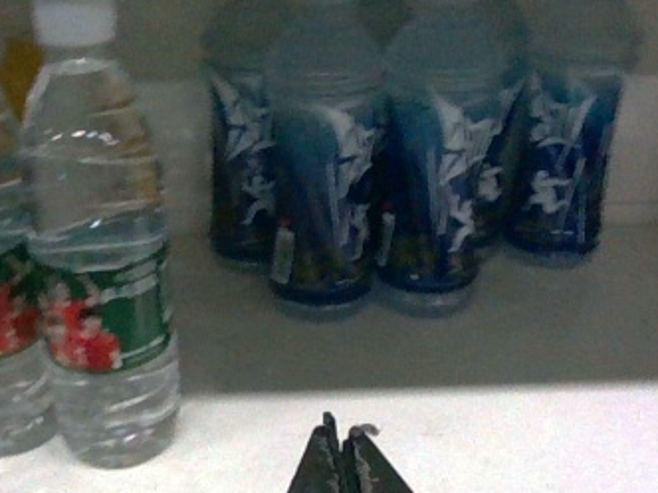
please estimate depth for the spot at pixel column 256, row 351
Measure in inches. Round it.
The depth is 19 inches.
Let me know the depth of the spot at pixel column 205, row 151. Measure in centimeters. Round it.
59 centimeters from the camera.
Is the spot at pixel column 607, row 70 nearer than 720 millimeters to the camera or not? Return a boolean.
true
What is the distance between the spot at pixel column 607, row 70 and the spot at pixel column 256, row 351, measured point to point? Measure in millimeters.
Best guess: 286 millimeters.
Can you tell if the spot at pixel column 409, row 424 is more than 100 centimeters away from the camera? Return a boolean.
false
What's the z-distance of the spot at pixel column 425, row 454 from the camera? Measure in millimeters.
Around 410 millimeters.
